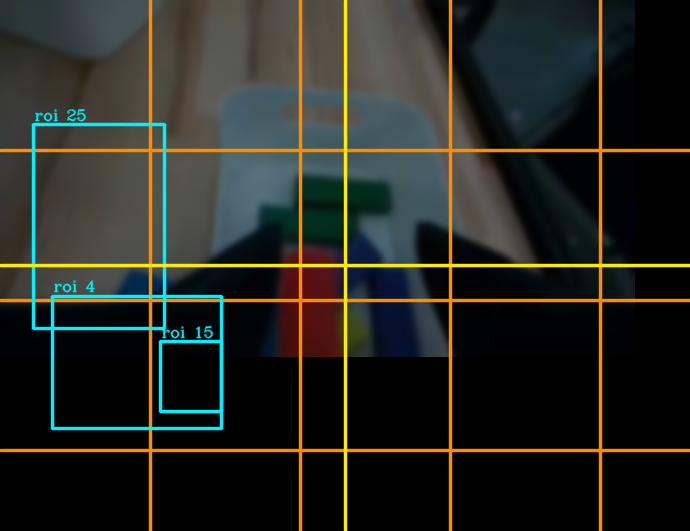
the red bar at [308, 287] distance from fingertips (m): 0.095
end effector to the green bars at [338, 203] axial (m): 0.128
